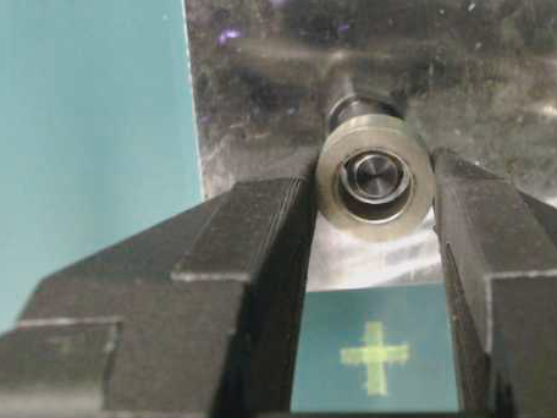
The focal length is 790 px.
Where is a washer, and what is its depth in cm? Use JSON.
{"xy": [346, 204], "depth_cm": 15.2}
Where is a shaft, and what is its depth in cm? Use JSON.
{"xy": [378, 171], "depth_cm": 15.6}
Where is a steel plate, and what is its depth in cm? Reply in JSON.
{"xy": [486, 14], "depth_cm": 20.9}
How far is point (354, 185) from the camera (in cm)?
15.5
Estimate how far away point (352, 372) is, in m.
0.262
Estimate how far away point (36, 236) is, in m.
0.239
